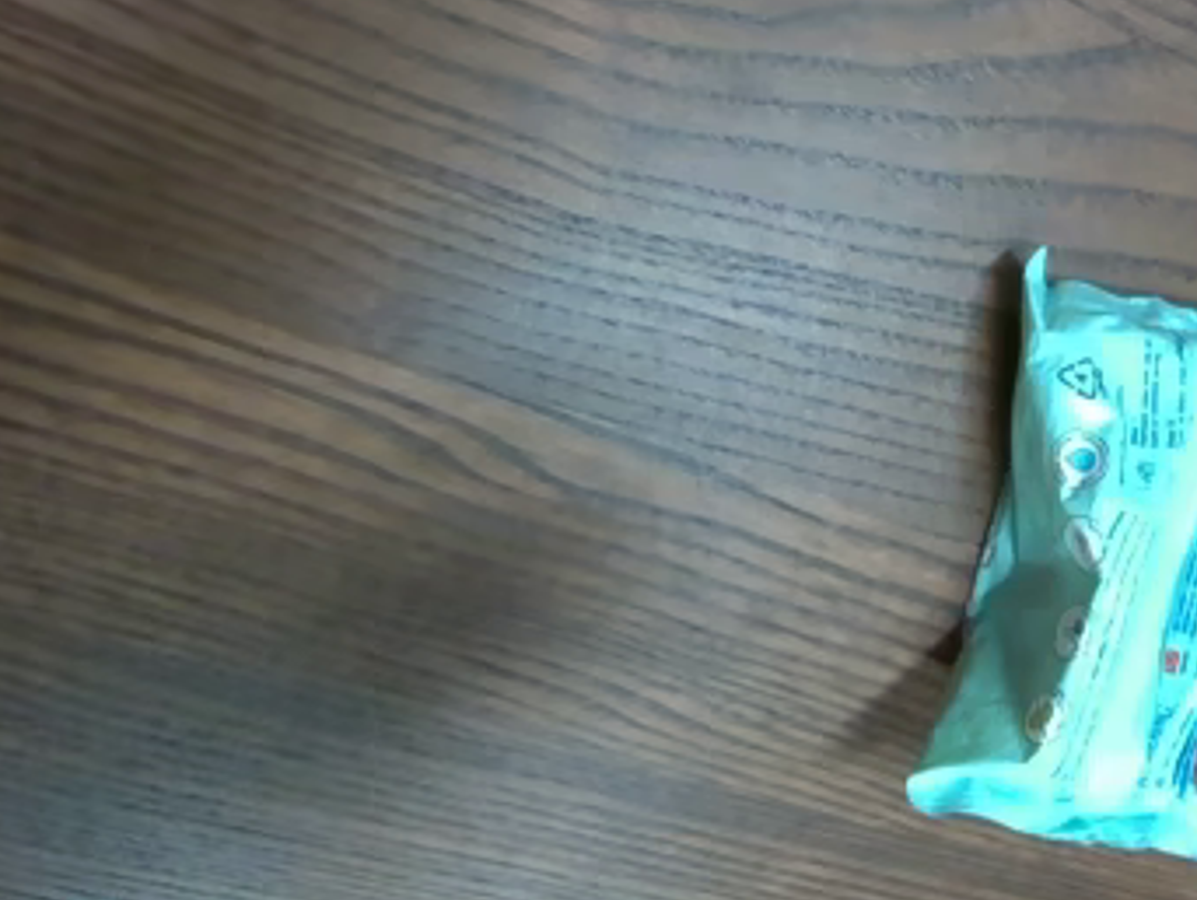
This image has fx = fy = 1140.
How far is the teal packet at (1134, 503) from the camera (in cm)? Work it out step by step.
Physical size ≈ 12.2 cm
Endpoints: (1057, 839), (1179, 310)
Apparent size = √((1179 - 1057)² + (839 - 310)²) = 543 px
Depth = focal length · physical size / apparent size = 1140 · 12.2 / 543 = 25.6 cm
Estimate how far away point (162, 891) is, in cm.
24.3
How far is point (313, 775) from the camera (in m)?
0.245
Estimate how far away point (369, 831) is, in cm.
25.0
